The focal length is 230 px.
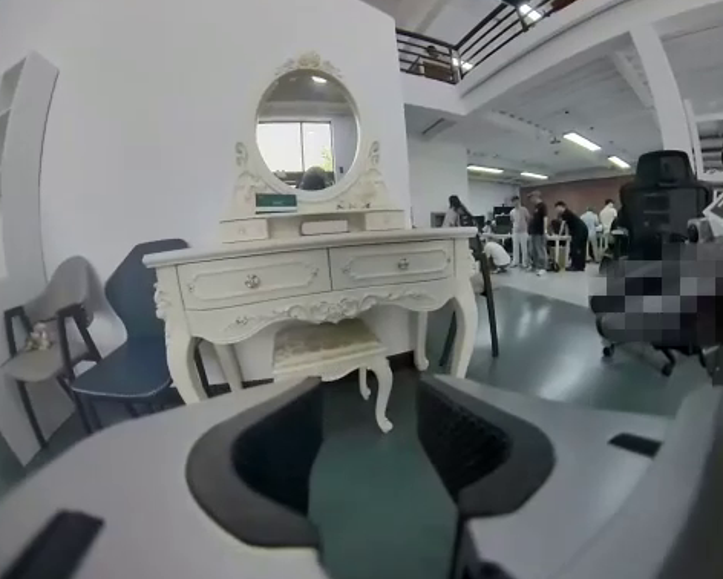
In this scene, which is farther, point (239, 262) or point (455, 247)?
point (455, 247)

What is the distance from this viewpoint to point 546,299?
1.97 meters

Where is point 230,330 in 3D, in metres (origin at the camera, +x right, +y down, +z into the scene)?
(-0.308, 0.099, 0.505)

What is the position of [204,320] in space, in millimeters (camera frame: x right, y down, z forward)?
(-363, 77, 479)

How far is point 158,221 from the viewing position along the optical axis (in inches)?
26.21

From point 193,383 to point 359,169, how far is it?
885mm

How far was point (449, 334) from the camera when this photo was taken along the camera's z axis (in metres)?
1.10

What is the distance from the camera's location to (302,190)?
30.05 inches

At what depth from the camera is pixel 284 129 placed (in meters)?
0.75

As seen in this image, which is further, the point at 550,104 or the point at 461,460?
the point at 550,104

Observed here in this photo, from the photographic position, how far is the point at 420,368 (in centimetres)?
109.6

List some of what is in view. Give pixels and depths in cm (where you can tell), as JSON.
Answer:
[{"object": "blue chair", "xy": [132, 337]}, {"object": "cream stool", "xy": [322, 350], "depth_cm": 63.8}, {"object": "black office chair", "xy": [660, 206]}, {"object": "cream dressing table", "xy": [316, 276], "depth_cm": 55.0}]

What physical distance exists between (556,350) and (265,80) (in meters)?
1.95

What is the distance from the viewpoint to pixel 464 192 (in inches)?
131.26

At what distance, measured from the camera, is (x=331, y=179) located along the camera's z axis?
839mm

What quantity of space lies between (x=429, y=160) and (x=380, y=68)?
266.1 centimetres

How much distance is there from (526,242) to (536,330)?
2.82 metres
